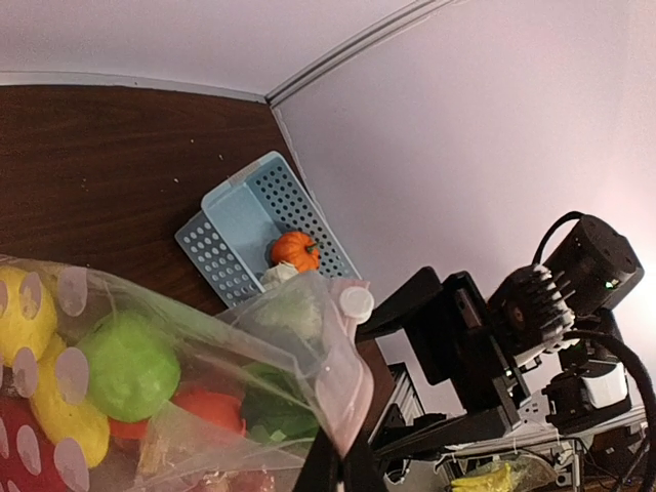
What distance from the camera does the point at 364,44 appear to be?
627 millimetres

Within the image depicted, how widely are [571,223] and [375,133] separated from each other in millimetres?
443

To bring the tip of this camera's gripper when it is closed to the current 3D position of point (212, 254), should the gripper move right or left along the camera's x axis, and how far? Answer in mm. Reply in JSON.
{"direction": "left", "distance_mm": 147}

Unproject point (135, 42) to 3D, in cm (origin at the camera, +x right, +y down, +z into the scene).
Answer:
(-27.4, -29.1, 35.2)

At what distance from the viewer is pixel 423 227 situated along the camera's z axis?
700 millimetres

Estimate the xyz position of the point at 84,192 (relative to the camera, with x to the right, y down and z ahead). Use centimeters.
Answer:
(-28.1, -7.2, 30.9)

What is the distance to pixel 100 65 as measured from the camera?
1.148ft

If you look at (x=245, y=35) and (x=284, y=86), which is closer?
(x=245, y=35)

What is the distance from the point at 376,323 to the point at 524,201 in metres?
0.55

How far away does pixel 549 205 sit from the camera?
58.7 centimetres

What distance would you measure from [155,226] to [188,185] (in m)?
0.09

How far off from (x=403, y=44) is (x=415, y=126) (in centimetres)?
18.1

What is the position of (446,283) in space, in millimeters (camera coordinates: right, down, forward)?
(74, 18, 226)

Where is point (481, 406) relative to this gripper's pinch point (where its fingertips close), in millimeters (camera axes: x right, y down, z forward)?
(91, 42, 100)

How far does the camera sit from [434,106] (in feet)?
2.06

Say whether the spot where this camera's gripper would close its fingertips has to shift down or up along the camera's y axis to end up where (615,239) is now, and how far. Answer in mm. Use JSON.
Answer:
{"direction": "up", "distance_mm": 66}

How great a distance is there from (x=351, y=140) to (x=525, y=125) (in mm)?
363

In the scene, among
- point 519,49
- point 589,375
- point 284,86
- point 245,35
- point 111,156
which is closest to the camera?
point 589,375

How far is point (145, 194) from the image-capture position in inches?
15.04

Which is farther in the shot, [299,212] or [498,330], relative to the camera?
[299,212]

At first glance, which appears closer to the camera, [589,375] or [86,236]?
[589,375]

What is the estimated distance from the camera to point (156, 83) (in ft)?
1.47

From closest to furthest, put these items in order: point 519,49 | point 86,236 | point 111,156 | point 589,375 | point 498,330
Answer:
point 498,330 < point 589,375 < point 86,236 < point 111,156 < point 519,49

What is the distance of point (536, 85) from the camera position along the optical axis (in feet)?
1.76

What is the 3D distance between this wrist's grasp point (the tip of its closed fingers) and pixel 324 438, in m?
0.02

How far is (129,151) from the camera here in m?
0.38

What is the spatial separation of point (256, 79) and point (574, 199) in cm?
68.5
